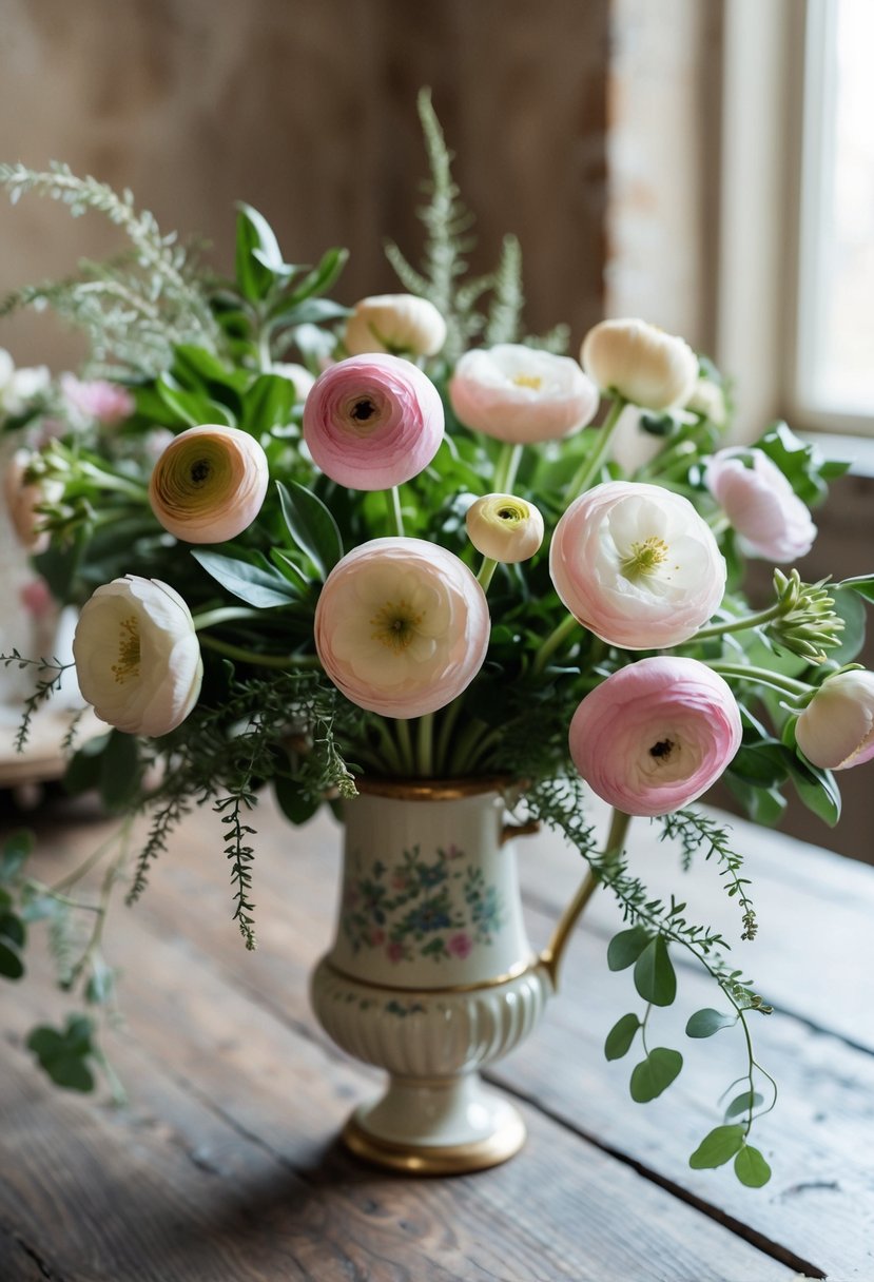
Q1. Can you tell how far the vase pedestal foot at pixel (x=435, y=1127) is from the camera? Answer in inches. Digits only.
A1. 38.2

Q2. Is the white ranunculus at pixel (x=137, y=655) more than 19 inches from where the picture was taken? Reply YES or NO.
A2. YES.

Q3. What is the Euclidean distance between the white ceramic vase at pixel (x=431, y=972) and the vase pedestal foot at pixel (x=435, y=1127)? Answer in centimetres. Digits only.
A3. 9.0

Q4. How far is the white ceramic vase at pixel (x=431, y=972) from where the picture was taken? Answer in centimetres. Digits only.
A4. 93.0

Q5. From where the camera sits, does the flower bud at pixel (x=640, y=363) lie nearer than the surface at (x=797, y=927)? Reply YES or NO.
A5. YES.

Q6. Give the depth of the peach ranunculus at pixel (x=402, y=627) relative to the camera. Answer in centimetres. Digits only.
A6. 77.7

